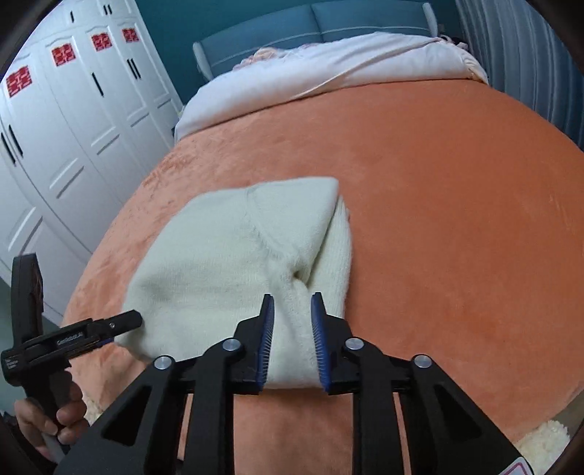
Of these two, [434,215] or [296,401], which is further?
[434,215]

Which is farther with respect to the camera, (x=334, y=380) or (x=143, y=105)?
(x=143, y=105)

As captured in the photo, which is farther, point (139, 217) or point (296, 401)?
point (139, 217)

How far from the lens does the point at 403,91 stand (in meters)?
0.64

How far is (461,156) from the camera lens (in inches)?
12.52

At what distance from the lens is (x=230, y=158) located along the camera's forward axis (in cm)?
55.2

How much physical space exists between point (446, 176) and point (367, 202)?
0.15 meters

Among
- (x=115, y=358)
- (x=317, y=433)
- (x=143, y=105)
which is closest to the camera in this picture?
(x=317, y=433)

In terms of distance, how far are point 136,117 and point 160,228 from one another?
57.31 inches

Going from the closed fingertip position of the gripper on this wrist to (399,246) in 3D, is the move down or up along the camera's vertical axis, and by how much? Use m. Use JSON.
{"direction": "up", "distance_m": 0.039}

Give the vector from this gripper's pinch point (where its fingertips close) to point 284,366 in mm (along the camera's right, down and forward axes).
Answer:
(-7, 42, 10)

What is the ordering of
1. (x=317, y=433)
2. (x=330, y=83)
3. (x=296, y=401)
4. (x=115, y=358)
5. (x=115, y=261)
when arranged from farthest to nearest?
(x=330, y=83) > (x=115, y=261) > (x=115, y=358) > (x=296, y=401) > (x=317, y=433)

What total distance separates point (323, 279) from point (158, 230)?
1.331 ft

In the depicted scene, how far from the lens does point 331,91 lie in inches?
30.90

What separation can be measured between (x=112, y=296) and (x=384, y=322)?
18.51 inches

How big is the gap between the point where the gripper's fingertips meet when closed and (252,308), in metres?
0.06

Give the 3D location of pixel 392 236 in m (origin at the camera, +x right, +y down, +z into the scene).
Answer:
(0.121, -0.015, 0.258)

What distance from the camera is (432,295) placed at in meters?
0.20

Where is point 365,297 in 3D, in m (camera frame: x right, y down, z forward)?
(0.074, 0.049, 0.222)

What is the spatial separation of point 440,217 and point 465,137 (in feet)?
0.99

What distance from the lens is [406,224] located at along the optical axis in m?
0.26

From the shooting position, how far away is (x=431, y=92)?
1.990 ft

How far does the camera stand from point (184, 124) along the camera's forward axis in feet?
2.96

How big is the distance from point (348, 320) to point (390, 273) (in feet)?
0.23

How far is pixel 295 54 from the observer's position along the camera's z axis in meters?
0.91

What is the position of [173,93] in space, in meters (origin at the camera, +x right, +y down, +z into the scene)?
(-1.108, -1.434, 1.526)

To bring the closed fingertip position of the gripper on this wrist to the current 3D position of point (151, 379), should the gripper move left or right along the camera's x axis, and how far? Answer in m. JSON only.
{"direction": "left", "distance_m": 0.047}
